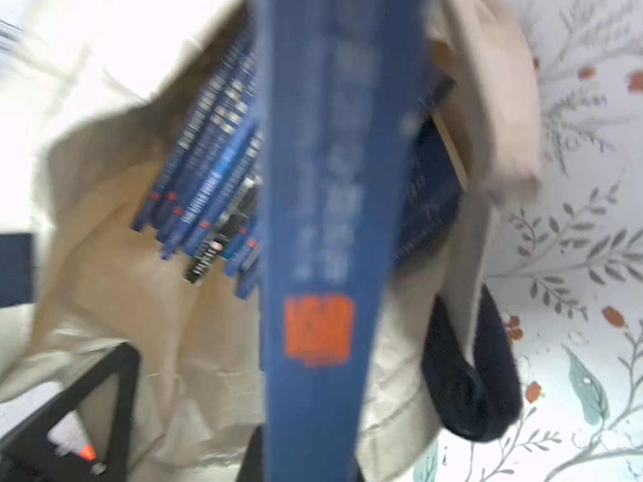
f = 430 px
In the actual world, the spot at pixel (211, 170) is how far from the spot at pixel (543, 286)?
Around 201 millimetres
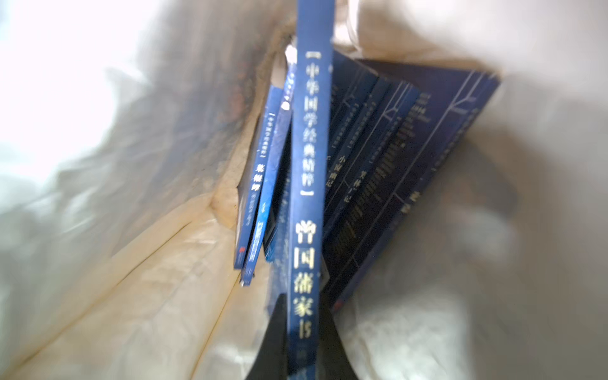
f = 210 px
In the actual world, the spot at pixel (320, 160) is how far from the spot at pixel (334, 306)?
Around 132 millimetres
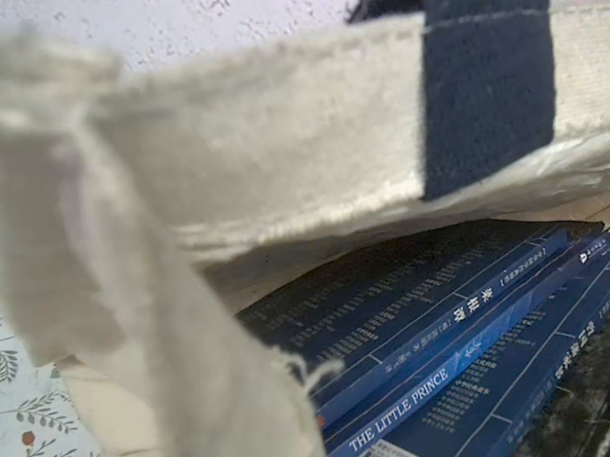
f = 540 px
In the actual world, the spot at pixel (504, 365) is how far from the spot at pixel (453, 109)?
Around 125 millimetres
